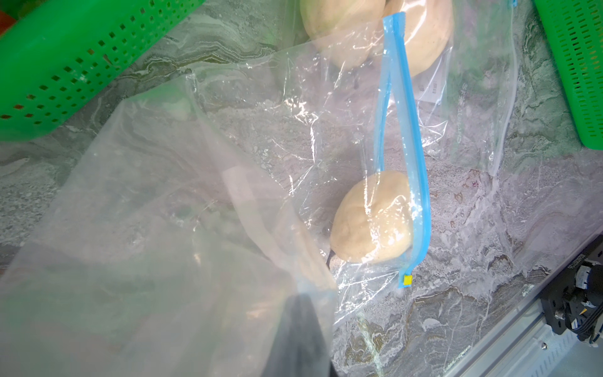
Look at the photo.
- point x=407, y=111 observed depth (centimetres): 14.6
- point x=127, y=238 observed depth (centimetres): 17.1
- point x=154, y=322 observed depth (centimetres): 17.7
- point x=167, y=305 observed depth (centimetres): 17.9
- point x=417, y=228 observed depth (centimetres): 16.0
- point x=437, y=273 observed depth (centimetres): 26.9
